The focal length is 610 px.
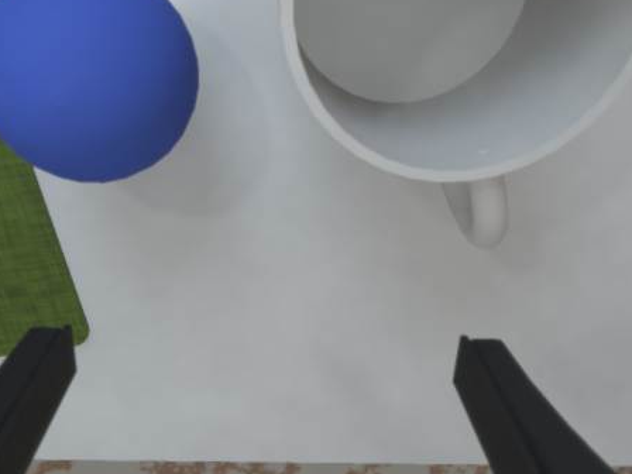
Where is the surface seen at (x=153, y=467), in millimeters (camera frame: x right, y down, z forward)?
(-309, 437, 1131)

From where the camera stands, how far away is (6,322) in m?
0.26

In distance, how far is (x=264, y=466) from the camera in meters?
1.15

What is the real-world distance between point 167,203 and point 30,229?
5.8 cm

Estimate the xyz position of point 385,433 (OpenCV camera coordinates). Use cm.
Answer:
(3.4, 9.6, 30.1)

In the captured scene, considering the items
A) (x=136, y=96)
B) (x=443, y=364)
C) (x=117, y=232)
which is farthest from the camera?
(x=443, y=364)

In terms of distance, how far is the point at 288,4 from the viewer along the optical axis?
0.14 metres

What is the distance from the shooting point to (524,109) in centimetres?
17.9

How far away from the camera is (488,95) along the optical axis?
0.20m

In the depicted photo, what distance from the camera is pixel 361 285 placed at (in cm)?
26.3

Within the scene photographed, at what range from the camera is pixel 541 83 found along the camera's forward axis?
0.18 meters

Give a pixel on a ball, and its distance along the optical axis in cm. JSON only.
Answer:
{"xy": [86, 76], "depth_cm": 15.3}

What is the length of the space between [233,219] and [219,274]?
27 mm

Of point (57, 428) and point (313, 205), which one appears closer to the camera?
point (313, 205)

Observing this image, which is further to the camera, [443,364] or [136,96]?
[443,364]

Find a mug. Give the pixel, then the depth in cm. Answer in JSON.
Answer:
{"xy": [464, 74], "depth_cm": 22.2}

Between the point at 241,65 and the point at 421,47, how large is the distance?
0.209 ft

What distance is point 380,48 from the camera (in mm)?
216

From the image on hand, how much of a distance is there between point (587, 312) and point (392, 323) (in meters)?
0.08
